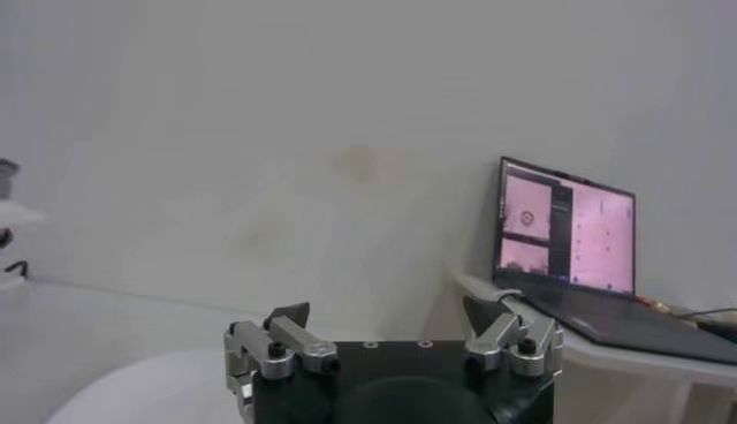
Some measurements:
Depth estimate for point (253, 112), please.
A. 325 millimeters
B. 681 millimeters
B
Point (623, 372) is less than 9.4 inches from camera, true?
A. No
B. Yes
A
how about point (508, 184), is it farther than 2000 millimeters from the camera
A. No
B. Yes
A
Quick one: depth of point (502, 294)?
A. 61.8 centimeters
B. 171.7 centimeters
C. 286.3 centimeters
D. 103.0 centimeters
A
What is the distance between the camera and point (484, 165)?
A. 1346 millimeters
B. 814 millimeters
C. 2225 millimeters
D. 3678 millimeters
B
